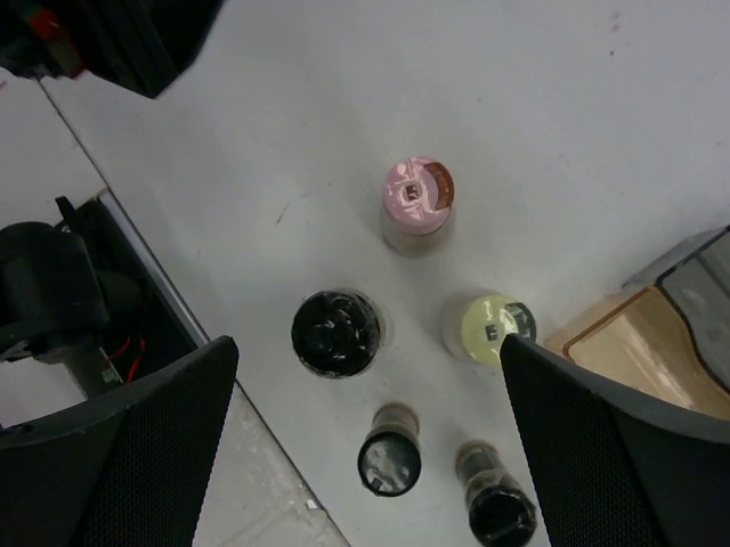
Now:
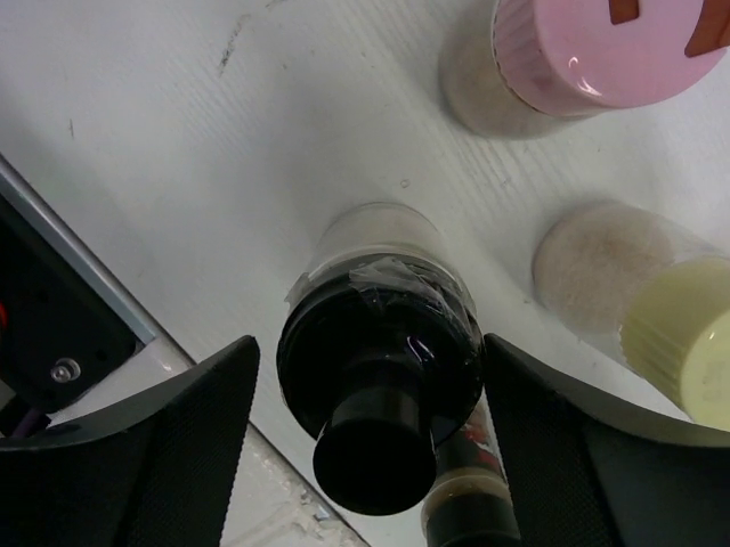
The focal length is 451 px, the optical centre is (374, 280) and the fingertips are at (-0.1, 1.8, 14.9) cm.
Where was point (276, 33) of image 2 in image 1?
[304, 209]
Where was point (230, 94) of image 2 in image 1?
[279, 235]
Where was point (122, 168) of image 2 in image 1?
[221, 271]
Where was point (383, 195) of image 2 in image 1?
[354, 285]
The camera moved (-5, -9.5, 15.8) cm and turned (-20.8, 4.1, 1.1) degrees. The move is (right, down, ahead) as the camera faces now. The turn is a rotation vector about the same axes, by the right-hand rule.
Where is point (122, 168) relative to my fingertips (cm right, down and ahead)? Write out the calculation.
Same point in image 1: (221, 271)
Lens distortion: small
Corrected for the turn = (221, 271) rotated by (20.8, -4.1, -1.1) degrees = (168, 99)
Parallax in y = 99 − 168 = -69 px
Pixels from centre = 99 − 280 = -181 px
Depth = (focal length × move down − pixels from centre × move ahead) ÷ parallax = (451 × (-9.5) − (-181) × 15.8) ÷ (-69) = (-4284.5 − (-2859.8)) ÷ (-69) = -1424.7 ÷ (-69) = 20.6 cm
Right of the camera ≈ -11.7 cm
Down from the camera ≈ -5.2 cm
Offset = (right, down, depth) − fingertips = (-11.7, -5.2, 20.6) − (-0.1, 1.8, 14.9) = (-11.6, -7.0, 5.7) cm
Between the fingers? no
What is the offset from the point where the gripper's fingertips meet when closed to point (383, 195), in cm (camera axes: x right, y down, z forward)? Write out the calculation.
Same point in image 1: (354, 285)
Lens distortion: small
Corrected for the turn = (354, 285) rotated by (20.8, -4.1, -1.1) degrees = (317, 115)
Parallax in y = 115 − 195 = -80 px
Pixels from centre = 115 − 280 = -165 px
Depth = (focal length × move down − pixels from centre × move ahead) ÷ parallax = (451 × (-9.5) − (-165) × 15.8) ÷ (-80) = (-4284.5 − (-2607)) ÷ (-80) = -1677.5 ÷ (-80) = 21.0 cm
Right of the camera = (x − centre x) × depth ÷ focal length = (383 − 374) × 21.0 ÷ 451 = 0.4 cm
Down from the camera = (y − centre y) × depth ÷ focal length = (195 − 280) × 21.0 ÷ 451 = -4.0 cm
Offset = (right, down, depth) − fingertips = (0.4, -4.0, 21.0) − (-0.1, 1.8, 14.9) = (0.5, -5.8, 6.1) cm
Between the fingers? no
